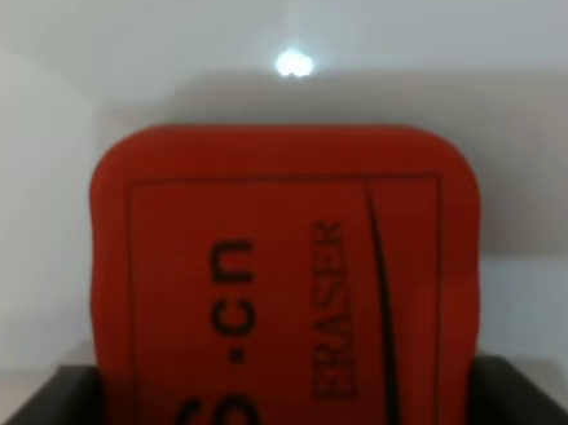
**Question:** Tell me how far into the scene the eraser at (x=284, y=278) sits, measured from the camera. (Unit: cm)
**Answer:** 11.0 cm

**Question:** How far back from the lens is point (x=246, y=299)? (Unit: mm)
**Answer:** 110 mm

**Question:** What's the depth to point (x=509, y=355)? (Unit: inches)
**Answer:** 5.6 in

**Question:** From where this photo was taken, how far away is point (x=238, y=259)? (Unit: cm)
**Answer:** 11.0 cm

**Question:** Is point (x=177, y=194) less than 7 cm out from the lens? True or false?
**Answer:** false

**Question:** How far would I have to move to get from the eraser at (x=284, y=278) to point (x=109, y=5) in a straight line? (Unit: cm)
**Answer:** 5.7 cm

